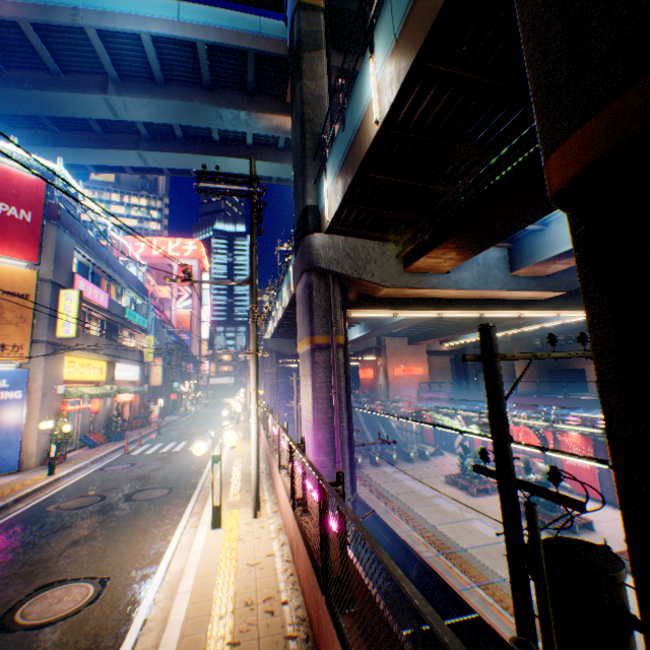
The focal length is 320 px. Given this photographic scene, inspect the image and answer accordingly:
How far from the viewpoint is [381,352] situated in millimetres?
48875

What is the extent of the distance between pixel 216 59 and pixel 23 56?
12106 millimetres

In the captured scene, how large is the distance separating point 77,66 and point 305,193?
67.9 feet

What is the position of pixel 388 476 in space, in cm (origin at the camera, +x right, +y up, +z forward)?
(603, -1443, 3089)

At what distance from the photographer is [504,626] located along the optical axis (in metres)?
12.2

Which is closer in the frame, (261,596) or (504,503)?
(504,503)

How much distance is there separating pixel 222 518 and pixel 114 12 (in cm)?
2810

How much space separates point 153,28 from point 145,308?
830 inches

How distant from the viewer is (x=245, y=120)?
973 inches

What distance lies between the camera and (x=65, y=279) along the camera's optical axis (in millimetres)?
17141

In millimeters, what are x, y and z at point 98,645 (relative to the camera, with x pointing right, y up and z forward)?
(-3203, -4521, 4586)

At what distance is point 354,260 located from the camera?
13531mm

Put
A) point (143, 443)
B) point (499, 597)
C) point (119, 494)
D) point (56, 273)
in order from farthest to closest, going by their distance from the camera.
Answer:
point (143, 443) → point (56, 273) → point (499, 597) → point (119, 494)

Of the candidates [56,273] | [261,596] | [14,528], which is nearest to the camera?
[261,596]

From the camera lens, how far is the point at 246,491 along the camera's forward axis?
1022 cm

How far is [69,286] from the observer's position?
57.5ft

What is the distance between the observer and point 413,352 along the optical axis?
48.2 m

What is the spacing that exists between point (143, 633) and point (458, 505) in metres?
23.9

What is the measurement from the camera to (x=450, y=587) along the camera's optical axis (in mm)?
14703

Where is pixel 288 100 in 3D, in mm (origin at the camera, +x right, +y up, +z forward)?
(-2728, 17023, 24594)

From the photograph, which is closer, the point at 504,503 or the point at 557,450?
the point at 504,503

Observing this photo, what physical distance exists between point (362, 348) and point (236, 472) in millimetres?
35627

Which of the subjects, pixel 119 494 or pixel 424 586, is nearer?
pixel 119 494
